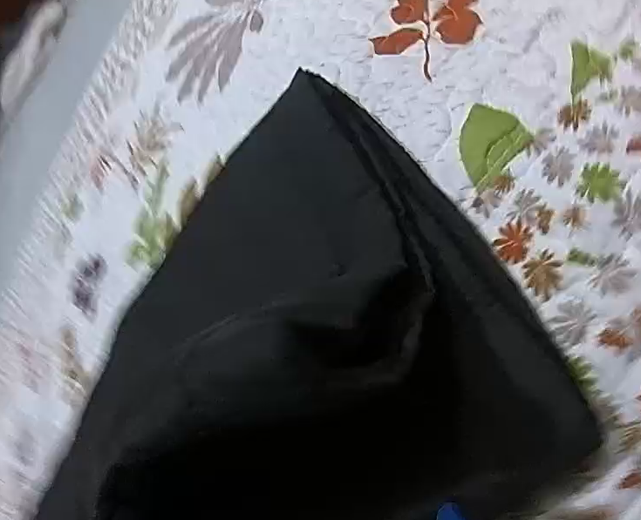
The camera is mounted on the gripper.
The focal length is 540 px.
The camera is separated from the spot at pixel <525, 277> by 16.0 cm.
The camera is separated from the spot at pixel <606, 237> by 14.4 cm.
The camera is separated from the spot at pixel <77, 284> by 49.3 cm.
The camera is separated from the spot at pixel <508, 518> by 14.9 cm.
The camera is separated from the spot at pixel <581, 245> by 14.9 cm.
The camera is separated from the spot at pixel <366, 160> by 21.6 cm.
